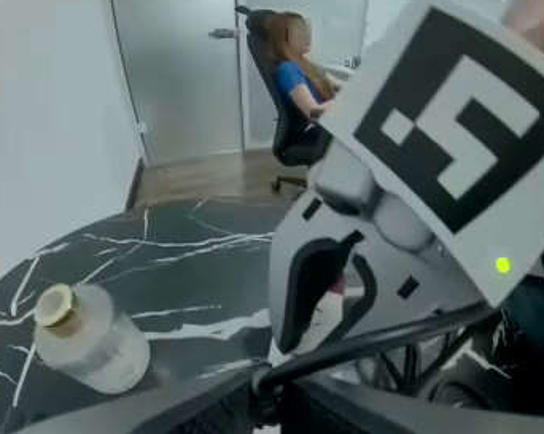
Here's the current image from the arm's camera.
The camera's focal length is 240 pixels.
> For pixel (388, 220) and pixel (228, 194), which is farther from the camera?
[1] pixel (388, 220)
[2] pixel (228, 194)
2
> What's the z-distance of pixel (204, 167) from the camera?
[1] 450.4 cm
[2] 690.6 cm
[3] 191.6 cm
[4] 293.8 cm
3
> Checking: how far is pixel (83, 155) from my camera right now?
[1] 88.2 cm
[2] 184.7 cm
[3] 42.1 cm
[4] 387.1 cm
1
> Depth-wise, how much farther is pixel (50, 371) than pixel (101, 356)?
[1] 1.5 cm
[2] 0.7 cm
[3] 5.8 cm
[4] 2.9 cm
4
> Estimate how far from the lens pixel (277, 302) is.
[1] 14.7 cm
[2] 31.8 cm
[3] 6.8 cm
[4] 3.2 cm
1
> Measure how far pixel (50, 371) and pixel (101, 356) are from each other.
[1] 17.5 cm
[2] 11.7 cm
2
